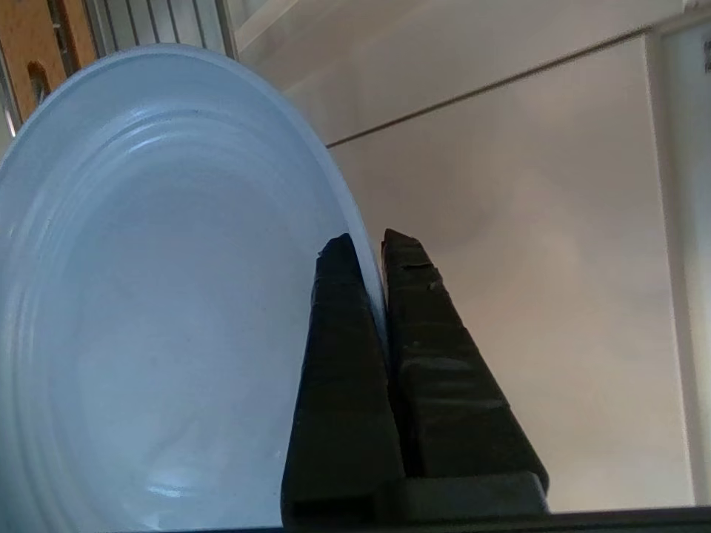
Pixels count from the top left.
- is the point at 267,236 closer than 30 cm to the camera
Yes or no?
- Yes.
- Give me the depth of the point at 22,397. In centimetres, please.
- About 19.7 cm.
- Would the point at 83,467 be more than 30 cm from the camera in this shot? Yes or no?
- No.
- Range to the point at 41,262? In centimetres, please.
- About 19.8 cm.
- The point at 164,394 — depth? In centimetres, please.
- About 18.1 cm.
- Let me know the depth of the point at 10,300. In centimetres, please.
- About 19.9 cm.
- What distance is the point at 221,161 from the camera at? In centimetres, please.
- About 16.7 cm.
